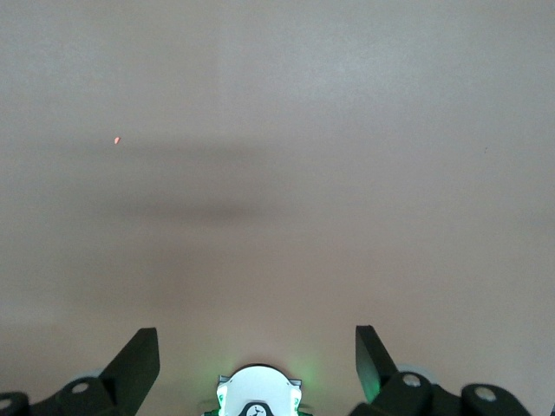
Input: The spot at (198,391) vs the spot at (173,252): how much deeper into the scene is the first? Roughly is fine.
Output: The spot at (198,391) sits 4 inches further back.
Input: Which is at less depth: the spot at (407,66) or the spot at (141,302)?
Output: The spot at (407,66), it seems.
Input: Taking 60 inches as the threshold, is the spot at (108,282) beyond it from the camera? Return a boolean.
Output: False
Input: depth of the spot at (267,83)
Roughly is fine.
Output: It's roughly 22 inches from the lens.
